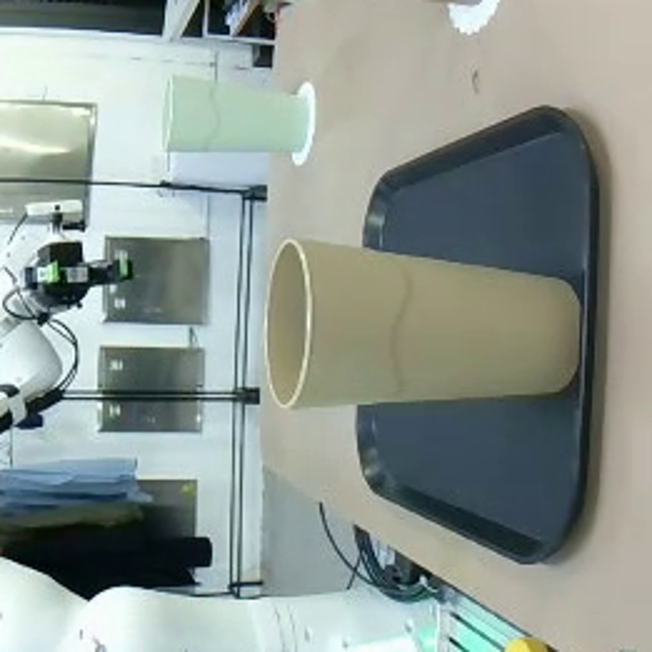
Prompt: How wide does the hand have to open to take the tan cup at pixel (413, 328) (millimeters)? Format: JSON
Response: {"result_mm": 72}

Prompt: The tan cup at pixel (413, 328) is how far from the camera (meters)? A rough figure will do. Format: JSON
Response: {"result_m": 0.44}

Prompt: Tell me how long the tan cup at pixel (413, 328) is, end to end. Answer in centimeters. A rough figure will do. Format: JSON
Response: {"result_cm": 17}

